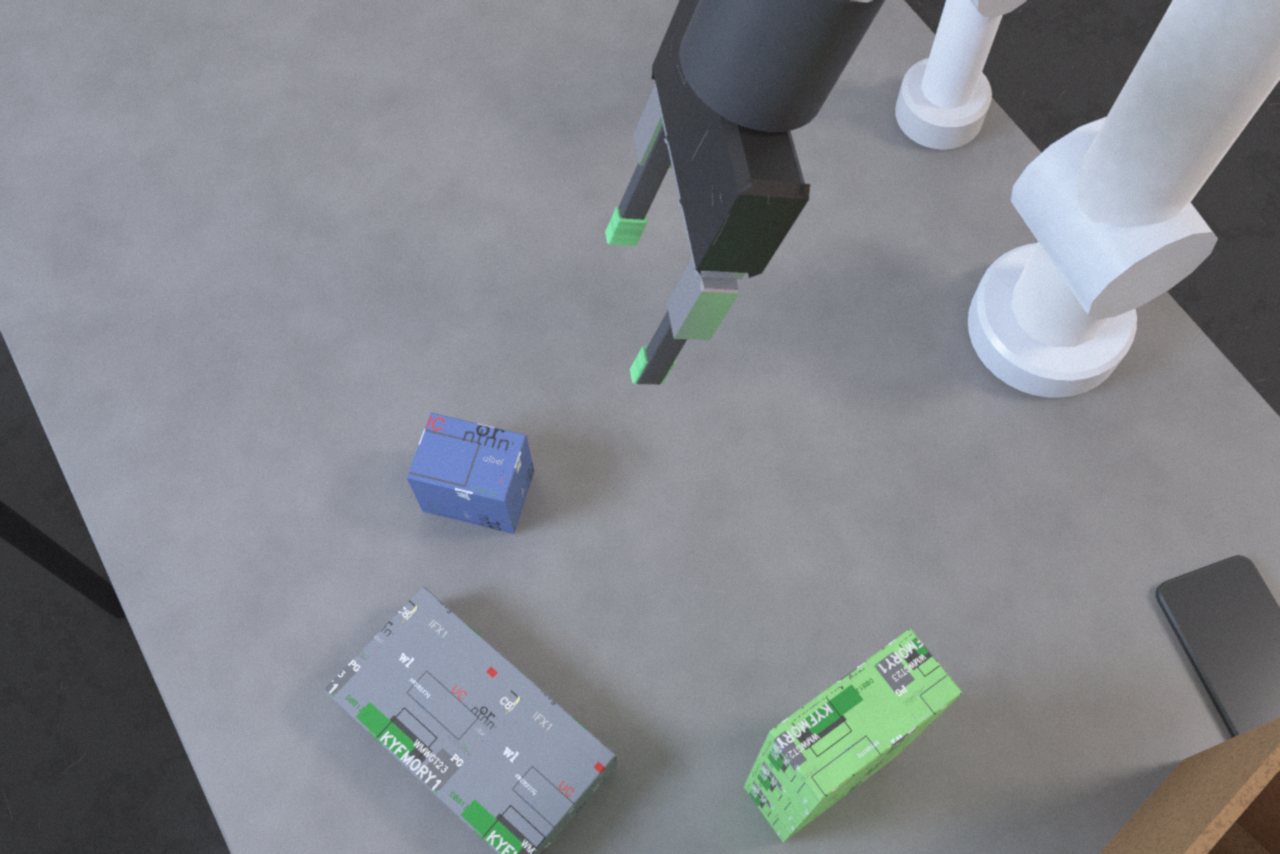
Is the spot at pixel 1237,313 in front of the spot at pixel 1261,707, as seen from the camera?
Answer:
No.
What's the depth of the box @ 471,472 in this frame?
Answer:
~0.787 meters.
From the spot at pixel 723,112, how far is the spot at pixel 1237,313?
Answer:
~1.424 meters.
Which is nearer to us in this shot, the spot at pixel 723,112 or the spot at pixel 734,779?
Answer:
The spot at pixel 723,112.
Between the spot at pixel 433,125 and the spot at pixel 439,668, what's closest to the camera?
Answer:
The spot at pixel 439,668.
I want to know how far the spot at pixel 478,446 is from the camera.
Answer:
~0.795 meters.
